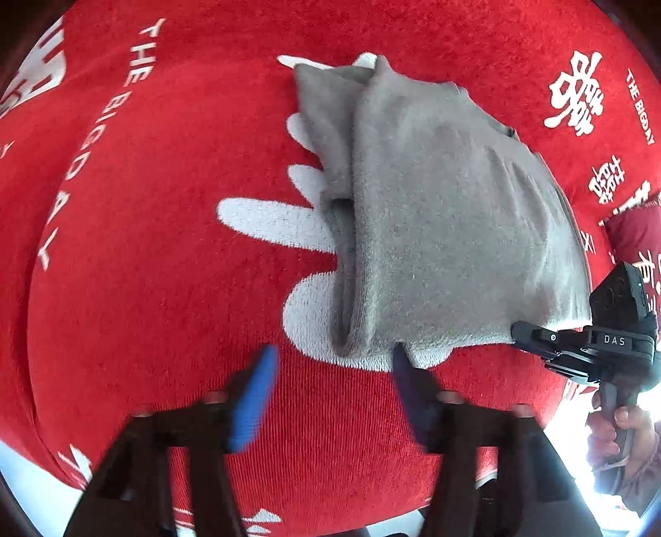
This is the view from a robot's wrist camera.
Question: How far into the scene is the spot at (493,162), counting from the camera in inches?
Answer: 8.2 inches

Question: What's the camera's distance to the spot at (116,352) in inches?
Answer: 4.8 inches

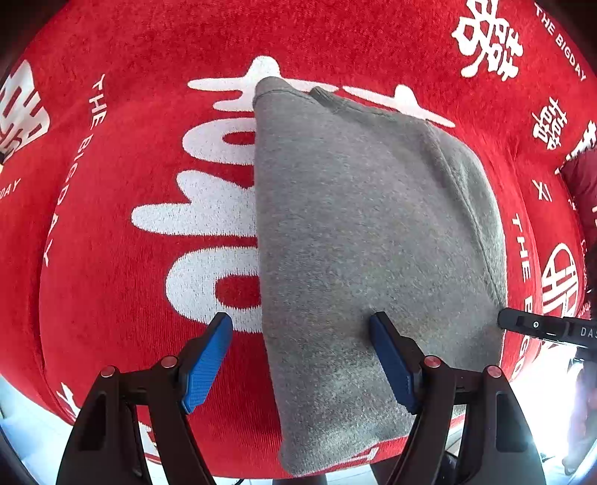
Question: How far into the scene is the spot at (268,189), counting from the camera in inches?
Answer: 4.8 inches

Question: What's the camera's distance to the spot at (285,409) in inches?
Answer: 3.7 inches

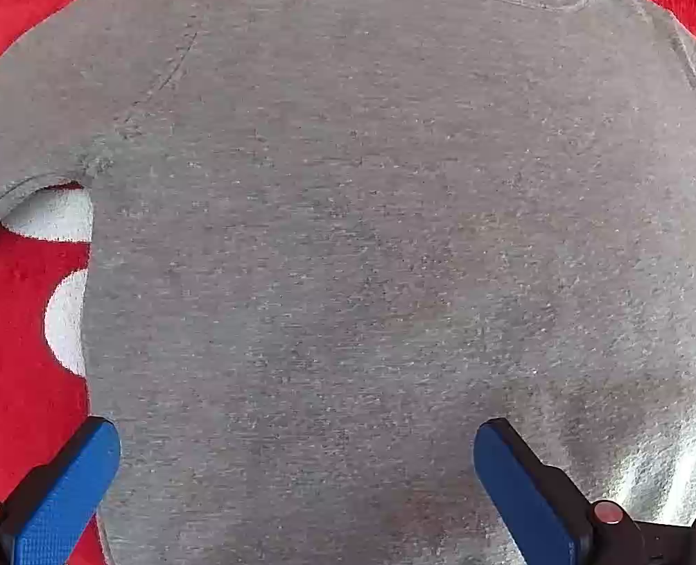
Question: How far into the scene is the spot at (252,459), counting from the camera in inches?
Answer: 6.0 inches

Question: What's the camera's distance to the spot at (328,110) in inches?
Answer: 6.7 inches

